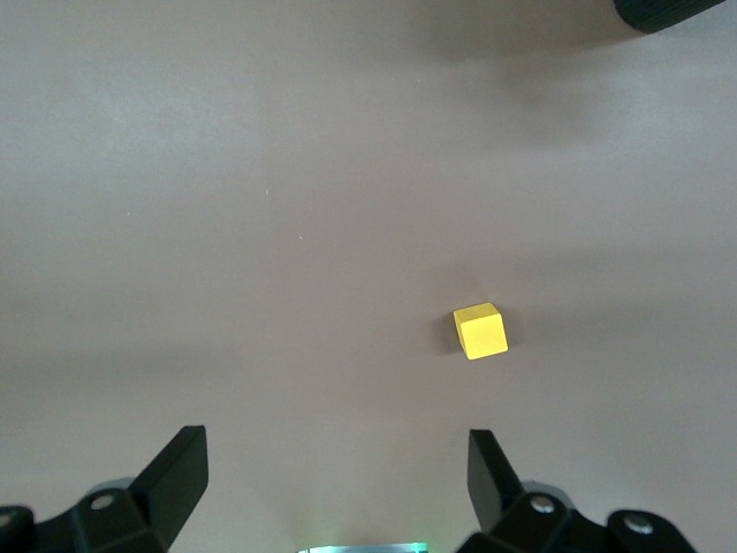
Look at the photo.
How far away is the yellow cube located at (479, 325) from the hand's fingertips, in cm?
About 38.6 cm.

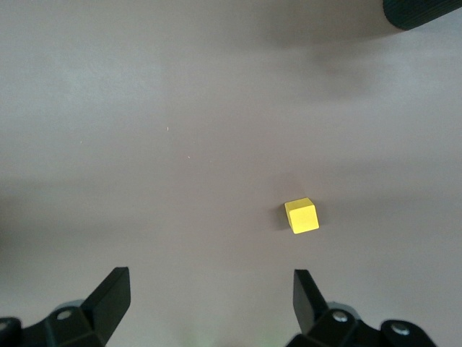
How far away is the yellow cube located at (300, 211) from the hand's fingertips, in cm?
About 38.4 cm.

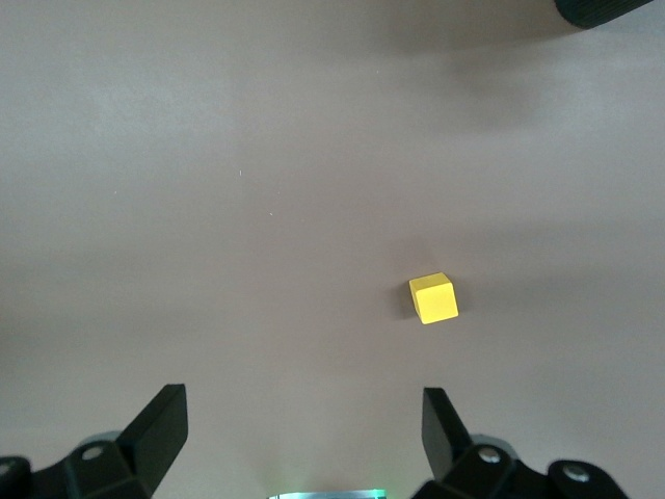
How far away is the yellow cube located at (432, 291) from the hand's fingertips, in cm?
About 38.4 cm.

